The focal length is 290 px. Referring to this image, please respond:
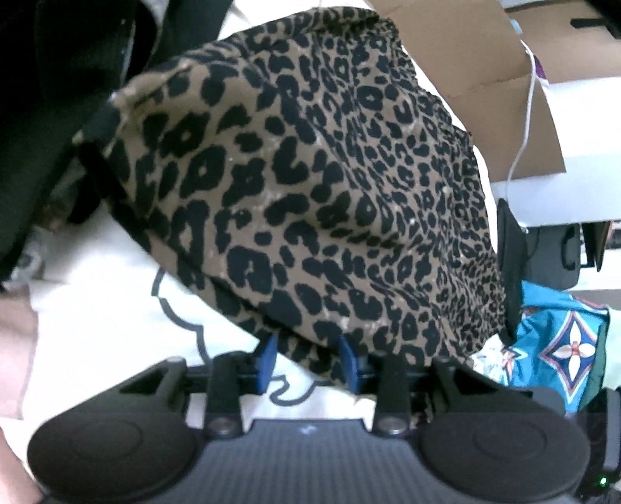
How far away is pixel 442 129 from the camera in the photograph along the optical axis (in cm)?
31.9

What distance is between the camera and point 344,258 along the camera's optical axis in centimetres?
19.5

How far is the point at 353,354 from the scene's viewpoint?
0.109m

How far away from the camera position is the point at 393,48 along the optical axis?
0.254 m

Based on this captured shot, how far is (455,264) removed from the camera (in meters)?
0.341

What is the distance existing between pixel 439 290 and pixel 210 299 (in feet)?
0.766

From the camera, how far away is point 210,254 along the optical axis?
134mm

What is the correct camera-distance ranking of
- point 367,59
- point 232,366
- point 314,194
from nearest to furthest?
point 232,366
point 314,194
point 367,59

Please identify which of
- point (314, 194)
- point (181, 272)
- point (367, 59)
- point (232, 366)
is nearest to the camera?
point (232, 366)

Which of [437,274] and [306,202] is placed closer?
[306,202]

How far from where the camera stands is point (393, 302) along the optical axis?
21.1cm

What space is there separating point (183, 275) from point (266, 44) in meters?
0.160

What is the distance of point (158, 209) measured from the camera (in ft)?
0.375

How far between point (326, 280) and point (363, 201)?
2.35 inches

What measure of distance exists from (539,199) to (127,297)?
79.9cm

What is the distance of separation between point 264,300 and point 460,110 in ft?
1.857

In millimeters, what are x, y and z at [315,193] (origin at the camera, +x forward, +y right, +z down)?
(165, 4, -45)

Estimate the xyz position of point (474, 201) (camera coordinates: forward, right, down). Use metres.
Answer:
(0.355, 0.239, -0.098)

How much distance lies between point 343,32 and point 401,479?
0.339 meters

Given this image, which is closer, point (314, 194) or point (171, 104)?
point (171, 104)

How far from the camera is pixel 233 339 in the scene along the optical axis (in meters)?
0.141

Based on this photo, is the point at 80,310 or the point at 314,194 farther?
the point at 314,194

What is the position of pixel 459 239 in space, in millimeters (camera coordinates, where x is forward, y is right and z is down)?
(348, 203, -41)
